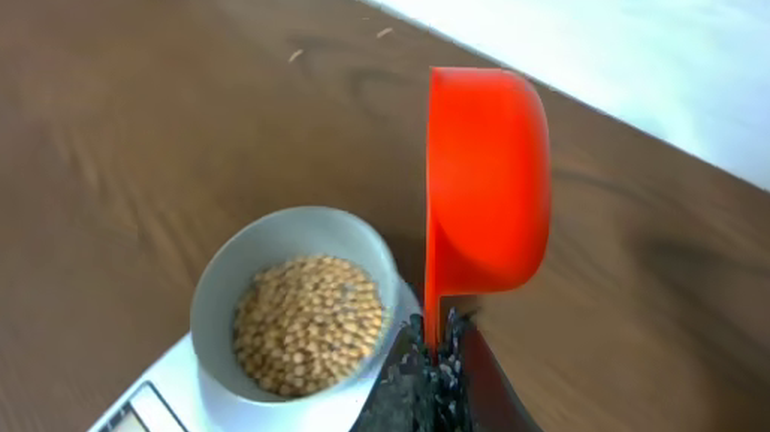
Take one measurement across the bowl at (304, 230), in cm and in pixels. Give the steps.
True size ~ 11.8 cm
Edges: (296, 208), (296, 404)
Size in the image = 404 - 208 = 196 px
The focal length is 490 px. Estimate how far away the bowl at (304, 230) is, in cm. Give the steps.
Depth = focal length * true size / size in the image = 490 * 11.8 / 196 = 29.5 cm
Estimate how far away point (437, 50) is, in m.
0.514
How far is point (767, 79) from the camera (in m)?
0.328
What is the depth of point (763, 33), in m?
0.309
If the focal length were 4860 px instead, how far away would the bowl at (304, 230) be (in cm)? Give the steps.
Depth = focal length * true size / size in the image = 4860 * 11.8 / 196 = 292.6 cm
